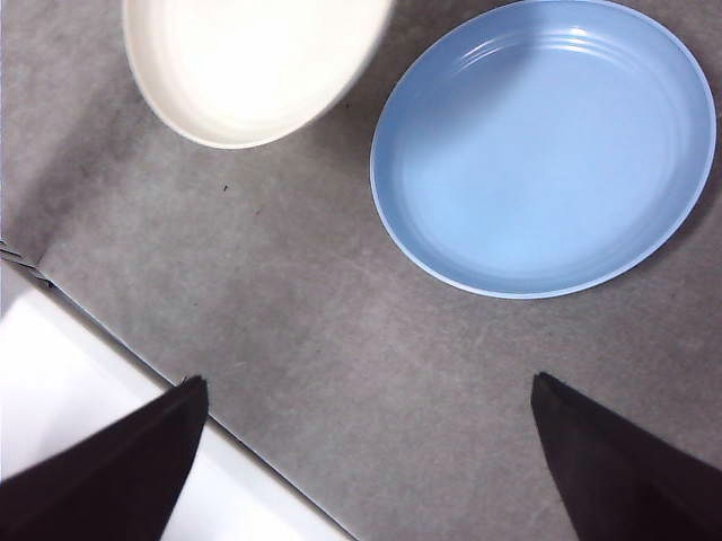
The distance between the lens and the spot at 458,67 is 36.1 centimeters.
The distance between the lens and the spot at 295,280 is 37.5 centimeters.
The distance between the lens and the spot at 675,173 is 29.6 centimeters.
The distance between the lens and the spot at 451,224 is 33.8 centimeters.
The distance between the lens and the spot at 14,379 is 45.1 centimeters.
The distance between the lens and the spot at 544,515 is 27.5 centimeters.
